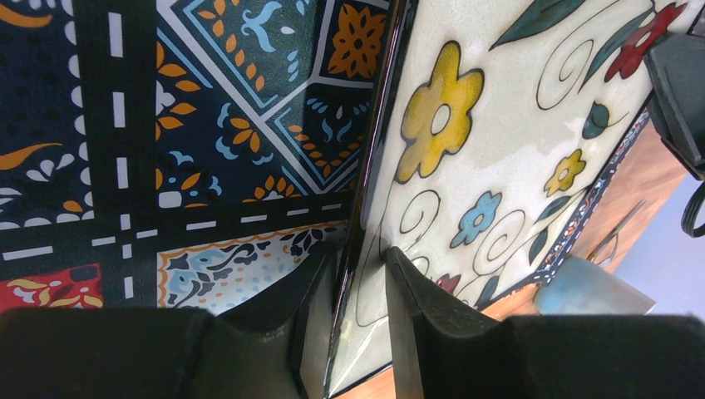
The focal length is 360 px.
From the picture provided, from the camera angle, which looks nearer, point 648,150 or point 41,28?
point 41,28

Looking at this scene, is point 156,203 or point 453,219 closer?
point 156,203

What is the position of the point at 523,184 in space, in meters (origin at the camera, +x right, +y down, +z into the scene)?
(0.089, -0.010, 0.194)

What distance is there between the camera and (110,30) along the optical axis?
0.235 feet

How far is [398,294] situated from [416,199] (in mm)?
56

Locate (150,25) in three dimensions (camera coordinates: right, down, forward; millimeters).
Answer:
(-44, -38, 75)

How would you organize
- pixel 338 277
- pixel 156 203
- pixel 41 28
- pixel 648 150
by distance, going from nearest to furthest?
pixel 41 28 → pixel 156 203 → pixel 338 277 → pixel 648 150

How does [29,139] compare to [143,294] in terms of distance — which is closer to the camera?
[29,139]

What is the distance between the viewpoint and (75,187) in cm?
8.3

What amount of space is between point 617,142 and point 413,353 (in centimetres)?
24.9

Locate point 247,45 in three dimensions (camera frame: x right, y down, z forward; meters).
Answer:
(-0.028, -0.039, 0.089)

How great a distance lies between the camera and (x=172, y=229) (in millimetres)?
105

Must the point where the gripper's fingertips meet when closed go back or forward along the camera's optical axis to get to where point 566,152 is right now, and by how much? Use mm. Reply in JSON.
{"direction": "forward", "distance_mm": 53}

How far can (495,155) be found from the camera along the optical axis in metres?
0.161

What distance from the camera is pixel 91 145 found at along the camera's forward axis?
3.18 inches

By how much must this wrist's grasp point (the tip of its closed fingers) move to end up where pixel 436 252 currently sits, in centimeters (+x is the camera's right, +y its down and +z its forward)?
(3.9, 0.6, 2.9)

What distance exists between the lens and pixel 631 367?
0.031 meters

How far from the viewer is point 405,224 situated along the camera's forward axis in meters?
0.146

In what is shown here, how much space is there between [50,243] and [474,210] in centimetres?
16.1

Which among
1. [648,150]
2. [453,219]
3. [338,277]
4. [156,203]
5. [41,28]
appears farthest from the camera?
[648,150]

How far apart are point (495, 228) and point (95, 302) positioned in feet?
0.609

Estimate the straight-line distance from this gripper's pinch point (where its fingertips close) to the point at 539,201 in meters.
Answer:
0.134

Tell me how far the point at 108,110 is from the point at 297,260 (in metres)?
0.086

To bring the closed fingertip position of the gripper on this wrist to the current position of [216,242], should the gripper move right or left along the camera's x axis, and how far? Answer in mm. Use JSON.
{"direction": "left", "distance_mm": 46}

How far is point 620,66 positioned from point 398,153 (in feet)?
0.473

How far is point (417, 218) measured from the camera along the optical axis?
15.0 centimetres

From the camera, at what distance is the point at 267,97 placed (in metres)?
0.100
